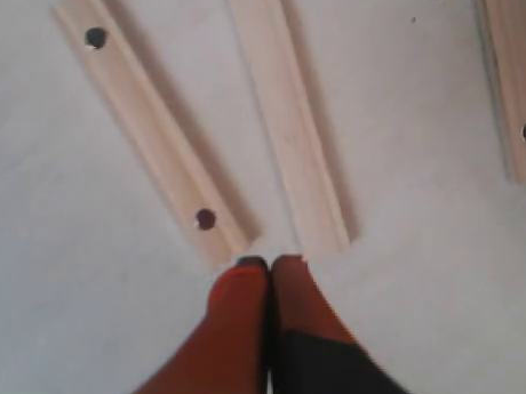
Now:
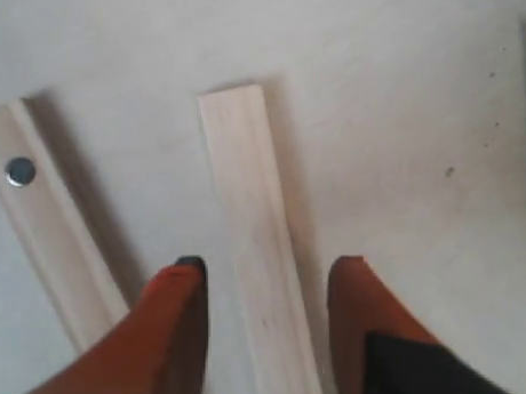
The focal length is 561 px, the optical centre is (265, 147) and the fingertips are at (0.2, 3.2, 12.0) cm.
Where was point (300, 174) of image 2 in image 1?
[303, 29]
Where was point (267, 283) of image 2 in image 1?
[286, 112]
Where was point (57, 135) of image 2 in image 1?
[121, 12]
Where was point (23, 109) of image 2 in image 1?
out of view
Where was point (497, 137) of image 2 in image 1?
out of view
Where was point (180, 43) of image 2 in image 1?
out of view
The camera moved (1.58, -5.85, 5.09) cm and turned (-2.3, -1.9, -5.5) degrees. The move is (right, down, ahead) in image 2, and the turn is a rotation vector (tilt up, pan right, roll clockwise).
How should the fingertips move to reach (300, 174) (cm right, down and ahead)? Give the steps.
In image 1: (303, 29)
Lens distortion: small
Corrected for the turn = (303, 29) rotated by (2.3, 1.9, 5.5) degrees = (335, 10)
Disparity in y = 10 - 174 = -164 px
Pixels from centre = 10 - 147 = -137 px
Depth = (focal length × move down - pixels from centre × move ahead) / disparity = (561 × (-5.85) - (-137) × 5.09) / (-164) = (-3281.85 - (-697.33)) / (-164) = -2584.52 / (-164) = 15.8 cm
Right of the camera = (x - centre x) × depth / focal length = (300 - 265) × 15.8 / 561 = 1.0 cm
Down from the camera = (y - centre y) × depth / focal length = (174 - 147) × 15.8 / 561 = 0.8 cm
From the fingertips = (right, down, depth) - fingertips = (1.0, 0.8, 15.8) - (0.2, 3.2, 12.0) = (0.8, -2.4, 3.8) cm
Is that point where the fingertips would close? no
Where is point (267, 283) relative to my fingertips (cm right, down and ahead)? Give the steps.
In image 1: (286, 112)
Lens distortion: small
Corrected for the turn = (286, 112) rotated by (2.3, 1.9, 5.5) degrees = (309, 92)
Disparity in y = 92 - 283 = -191 px
Pixels from centre = 92 - 147 = -55 px
Depth = (focal length × move down - pixels from centre × move ahead) / disparity = (561 × (-5.85) - (-55) × 5.09) / (-191) = (-3281.85 - (-279.95)) / (-191) = -3001.9 / (-191) = 15.7 cm
Right of the camera = (x - centre x) × depth / focal length = (267 - 265) × 15.7 / 561 = 0.1 cm
Down from the camera = (y - centre y) × depth / focal length = (283 - 147) × 15.7 / 561 = 3.8 cm
From the fingertips = (right, down, depth) - fingertips = (0.1, 3.8, 15.7) - (0.2, 3.2, 12.0) = (-0.1, 0.6, 3.7) cm
Is that point where the fingertips would close? no
